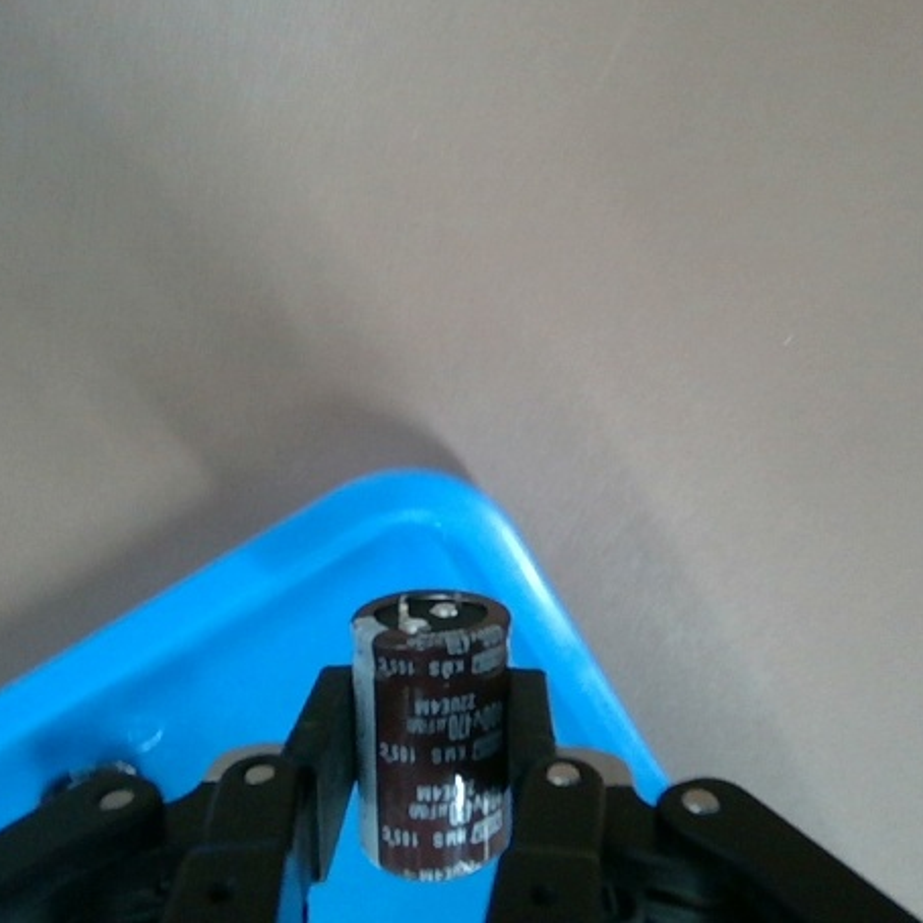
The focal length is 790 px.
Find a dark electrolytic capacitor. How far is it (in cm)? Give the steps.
Location: (425, 730)
Opposite edges: (432, 592), (432, 881)
Span in pixels = 881 - 592 = 289 px
True span ≈ 5.1 cm
Depth = focal length · true span / span in pixels = 790 · 5.1 / 289 = 13.9 cm
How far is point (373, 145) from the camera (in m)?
0.226
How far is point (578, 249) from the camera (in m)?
0.239
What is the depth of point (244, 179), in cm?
22.4
